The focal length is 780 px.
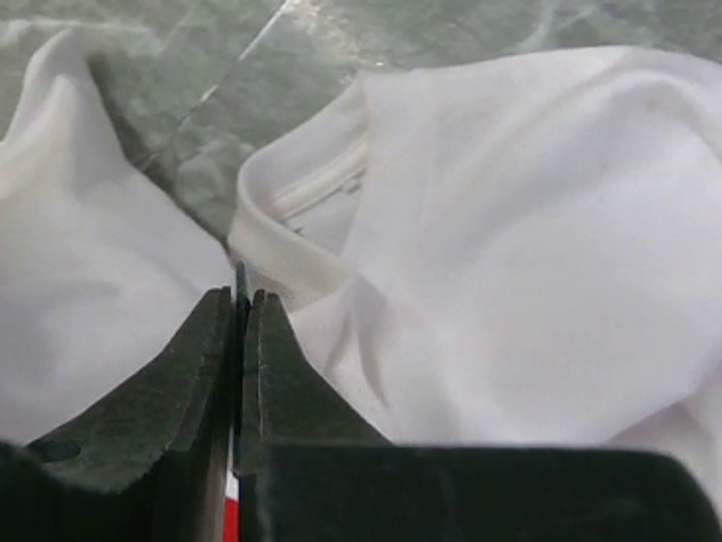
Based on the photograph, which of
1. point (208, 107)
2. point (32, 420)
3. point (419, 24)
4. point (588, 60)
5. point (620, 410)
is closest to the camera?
point (32, 420)

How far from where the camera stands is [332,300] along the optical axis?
0.264m

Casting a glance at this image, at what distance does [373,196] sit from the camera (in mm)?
283

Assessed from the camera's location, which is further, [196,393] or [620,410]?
[620,410]

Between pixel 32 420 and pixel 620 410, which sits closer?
pixel 32 420

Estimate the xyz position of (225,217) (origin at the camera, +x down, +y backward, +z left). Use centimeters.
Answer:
(-2.2, -32.1, 5.7)

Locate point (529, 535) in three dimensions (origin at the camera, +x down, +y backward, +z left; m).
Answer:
(0.011, -0.034, -0.007)

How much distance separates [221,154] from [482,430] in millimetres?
156

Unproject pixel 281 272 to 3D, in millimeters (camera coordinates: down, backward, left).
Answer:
(1, -289, 30)

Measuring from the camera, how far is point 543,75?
0.877 feet

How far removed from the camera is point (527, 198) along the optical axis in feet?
0.866

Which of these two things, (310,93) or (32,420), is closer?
(32,420)

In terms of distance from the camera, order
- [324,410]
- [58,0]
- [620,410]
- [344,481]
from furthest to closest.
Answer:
1. [58,0]
2. [620,410]
3. [324,410]
4. [344,481]

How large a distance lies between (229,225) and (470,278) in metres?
0.107

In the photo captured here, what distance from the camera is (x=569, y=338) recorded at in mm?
251

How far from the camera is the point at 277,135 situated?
318mm

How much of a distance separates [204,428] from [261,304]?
0.053 m

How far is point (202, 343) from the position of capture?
11.2 centimetres

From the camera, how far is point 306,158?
0.306 metres

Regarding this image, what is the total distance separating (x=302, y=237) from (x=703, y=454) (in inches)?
6.02

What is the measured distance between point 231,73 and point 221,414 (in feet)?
0.823

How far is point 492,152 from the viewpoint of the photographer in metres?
0.270

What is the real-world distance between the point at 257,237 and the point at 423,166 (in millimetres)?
66
